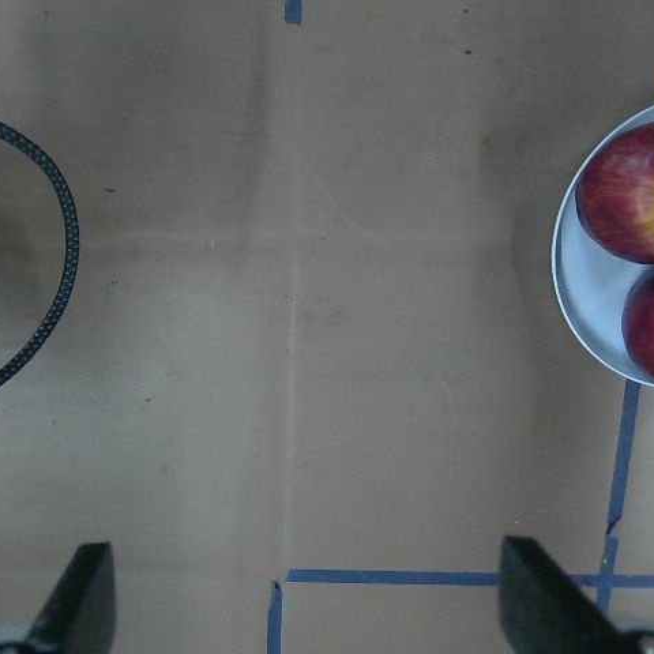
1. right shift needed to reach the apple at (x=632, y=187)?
Yes
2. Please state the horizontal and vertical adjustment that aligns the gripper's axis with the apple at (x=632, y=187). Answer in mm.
190 mm right, then 117 mm up
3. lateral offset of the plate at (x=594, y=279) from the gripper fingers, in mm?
206 mm right
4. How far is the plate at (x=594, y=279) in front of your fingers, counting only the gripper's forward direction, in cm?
25.4 cm
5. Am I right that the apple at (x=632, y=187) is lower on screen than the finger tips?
No
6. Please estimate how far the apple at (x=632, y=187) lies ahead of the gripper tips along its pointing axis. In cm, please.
18.8 cm
